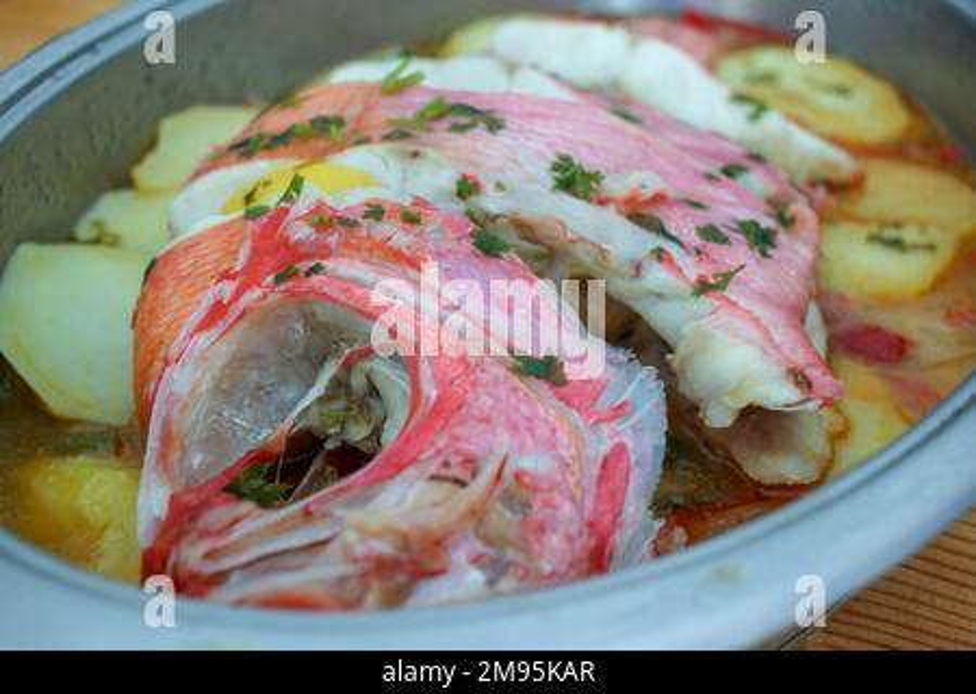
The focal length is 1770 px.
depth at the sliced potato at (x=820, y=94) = 0.533m
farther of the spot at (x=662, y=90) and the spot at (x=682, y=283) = The spot at (x=662, y=90)
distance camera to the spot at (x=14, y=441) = 0.402m
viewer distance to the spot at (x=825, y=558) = 0.310m
